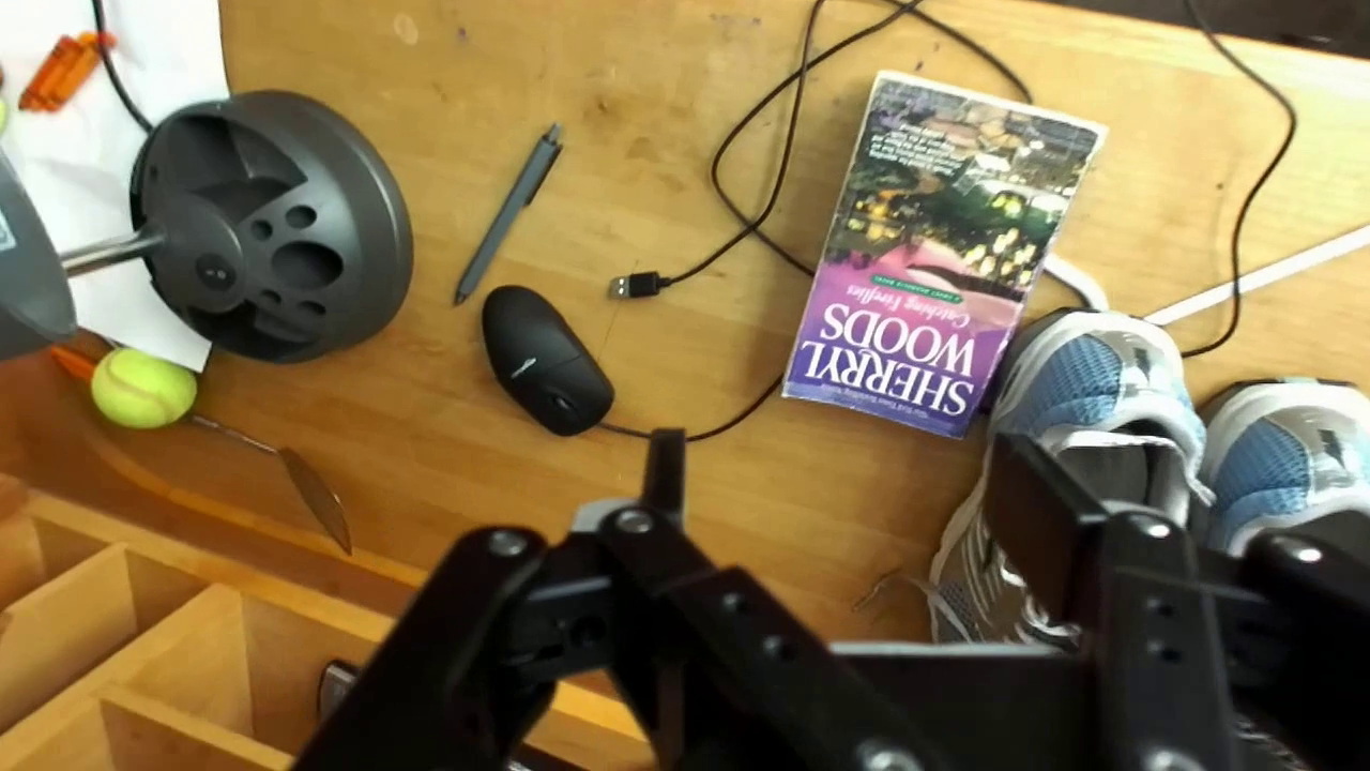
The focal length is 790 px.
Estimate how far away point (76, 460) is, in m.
0.671
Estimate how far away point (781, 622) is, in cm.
9.1
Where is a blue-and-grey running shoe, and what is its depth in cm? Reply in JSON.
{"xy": [1087, 368], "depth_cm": 35.8}
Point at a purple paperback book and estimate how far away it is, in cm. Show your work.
Pixel: (931, 258)
Edge pixels: (891, 421), (992, 96)
Size in pixels = √((992 - 891)² + (421 - 96)²) = 340 px
True size ≈ 17.0 cm
Distance = focal length × true size / size in pixels = 790 × 17.0 / 340 = 39.5 cm
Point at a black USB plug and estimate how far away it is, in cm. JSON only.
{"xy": [641, 285], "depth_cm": 47.2}
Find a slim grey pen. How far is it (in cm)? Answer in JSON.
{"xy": [507, 215], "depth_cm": 48.0}
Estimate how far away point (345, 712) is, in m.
0.083
